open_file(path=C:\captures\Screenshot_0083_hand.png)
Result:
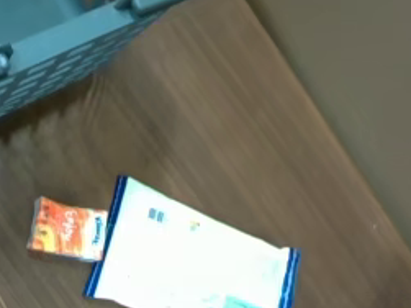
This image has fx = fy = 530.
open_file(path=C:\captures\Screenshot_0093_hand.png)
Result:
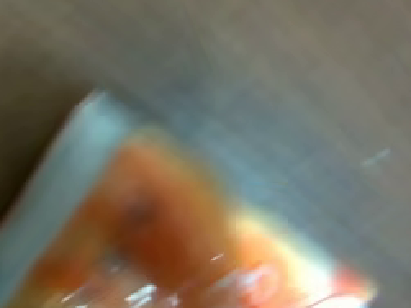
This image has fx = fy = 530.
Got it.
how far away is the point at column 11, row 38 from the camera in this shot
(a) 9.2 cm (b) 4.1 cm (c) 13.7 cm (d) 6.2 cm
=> (a)
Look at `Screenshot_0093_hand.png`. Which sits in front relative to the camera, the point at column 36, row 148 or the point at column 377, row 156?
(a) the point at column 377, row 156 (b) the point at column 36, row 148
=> (b)
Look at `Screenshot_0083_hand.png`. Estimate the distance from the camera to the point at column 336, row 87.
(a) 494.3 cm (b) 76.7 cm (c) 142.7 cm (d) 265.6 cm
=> (b)
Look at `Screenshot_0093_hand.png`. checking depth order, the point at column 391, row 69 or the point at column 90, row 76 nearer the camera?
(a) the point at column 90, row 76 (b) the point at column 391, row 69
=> (a)
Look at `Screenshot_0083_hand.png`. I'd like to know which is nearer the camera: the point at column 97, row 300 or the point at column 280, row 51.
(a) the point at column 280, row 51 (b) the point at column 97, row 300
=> (b)
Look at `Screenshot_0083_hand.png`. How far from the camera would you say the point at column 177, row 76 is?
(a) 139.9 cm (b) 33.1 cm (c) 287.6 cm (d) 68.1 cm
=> (d)
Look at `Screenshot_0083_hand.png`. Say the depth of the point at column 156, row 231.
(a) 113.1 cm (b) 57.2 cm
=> (b)
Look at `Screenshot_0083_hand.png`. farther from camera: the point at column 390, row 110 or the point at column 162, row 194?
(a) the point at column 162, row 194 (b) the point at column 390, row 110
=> (b)
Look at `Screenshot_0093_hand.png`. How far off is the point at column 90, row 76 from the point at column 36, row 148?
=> 1.8 cm
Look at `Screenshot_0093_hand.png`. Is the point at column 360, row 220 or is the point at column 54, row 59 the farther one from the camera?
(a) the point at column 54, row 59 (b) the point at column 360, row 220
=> (b)
